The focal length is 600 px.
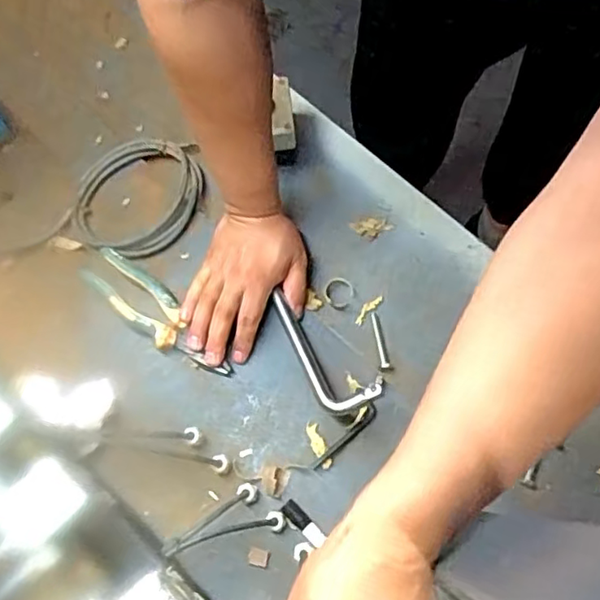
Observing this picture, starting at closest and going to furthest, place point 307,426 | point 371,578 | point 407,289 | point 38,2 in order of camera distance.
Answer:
point 371,578 → point 307,426 → point 407,289 → point 38,2

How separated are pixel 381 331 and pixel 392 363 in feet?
0.12

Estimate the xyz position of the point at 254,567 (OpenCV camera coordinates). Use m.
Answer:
(-0.044, 0.263, 0.568)

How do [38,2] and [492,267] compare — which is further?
[38,2]

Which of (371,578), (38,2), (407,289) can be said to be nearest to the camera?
(371,578)

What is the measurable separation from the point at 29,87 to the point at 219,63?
1.378 feet

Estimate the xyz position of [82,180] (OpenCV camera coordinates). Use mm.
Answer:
(-254, -137, 711)

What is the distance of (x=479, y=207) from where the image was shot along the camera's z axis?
1.12 m

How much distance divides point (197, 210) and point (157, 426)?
250 mm

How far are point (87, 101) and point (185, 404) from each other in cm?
40.3

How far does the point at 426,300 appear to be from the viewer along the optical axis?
668mm

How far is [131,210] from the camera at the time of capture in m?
0.69

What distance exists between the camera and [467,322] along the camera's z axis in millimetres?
335

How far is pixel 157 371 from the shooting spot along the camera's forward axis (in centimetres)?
65.3

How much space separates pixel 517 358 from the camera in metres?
0.30

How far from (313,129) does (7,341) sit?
1.386ft

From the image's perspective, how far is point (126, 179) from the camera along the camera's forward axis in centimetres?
70.9

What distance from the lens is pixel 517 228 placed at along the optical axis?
328 mm

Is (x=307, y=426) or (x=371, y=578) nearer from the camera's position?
(x=371, y=578)

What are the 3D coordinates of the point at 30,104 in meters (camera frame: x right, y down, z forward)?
(-0.334, -0.239, 0.760)

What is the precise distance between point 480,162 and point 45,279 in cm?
76.8

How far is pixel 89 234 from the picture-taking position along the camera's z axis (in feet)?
2.24

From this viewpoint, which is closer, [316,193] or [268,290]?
[268,290]
